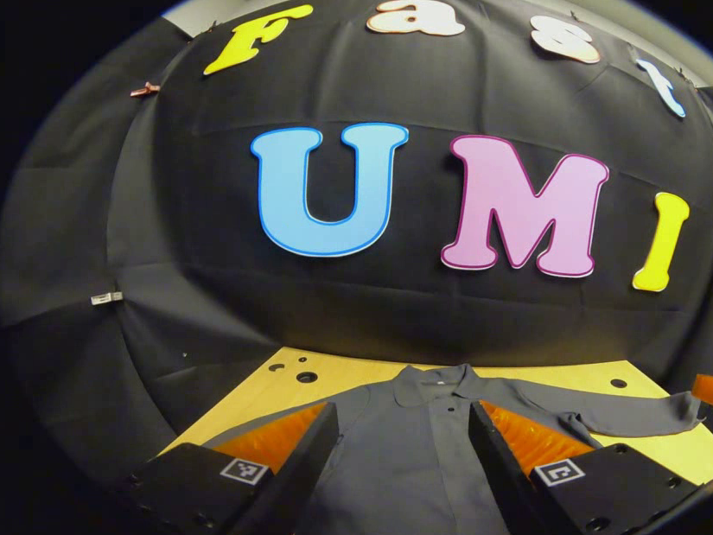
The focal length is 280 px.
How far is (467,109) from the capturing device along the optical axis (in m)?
0.441

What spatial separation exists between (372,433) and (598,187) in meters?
0.727

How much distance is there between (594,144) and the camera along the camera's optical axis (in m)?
0.378

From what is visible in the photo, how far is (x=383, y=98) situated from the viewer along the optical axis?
18.71 inches

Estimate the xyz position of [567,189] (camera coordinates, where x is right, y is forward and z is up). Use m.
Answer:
(0.417, 0.423, 0.193)

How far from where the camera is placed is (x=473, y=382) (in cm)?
53.7

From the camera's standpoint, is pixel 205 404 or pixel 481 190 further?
pixel 205 404

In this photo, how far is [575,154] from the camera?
39.6 cm

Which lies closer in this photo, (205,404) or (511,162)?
(511,162)

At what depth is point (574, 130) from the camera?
1.261 feet

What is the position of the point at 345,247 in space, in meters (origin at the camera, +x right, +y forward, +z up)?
(-0.024, 0.576, 0.047)

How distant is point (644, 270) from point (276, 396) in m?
0.974

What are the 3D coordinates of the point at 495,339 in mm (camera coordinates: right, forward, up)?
(328, 578, -195)

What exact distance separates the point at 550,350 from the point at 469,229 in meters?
0.431

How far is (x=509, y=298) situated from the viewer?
53.3 centimetres

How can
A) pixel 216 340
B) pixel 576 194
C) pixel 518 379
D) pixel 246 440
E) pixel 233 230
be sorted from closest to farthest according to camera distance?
pixel 246 440, pixel 576 194, pixel 518 379, pixel 233 230, pixel 216 340

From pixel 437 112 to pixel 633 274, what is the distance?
641 mm

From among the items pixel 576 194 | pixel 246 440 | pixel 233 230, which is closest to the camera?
pixel 246 440

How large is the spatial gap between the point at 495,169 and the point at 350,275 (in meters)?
0.391

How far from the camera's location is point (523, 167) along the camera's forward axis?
435mm

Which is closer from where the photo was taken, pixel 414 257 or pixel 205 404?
pixel 414 257

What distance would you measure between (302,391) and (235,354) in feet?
1.015

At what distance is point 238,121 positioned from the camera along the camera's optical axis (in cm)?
54.8
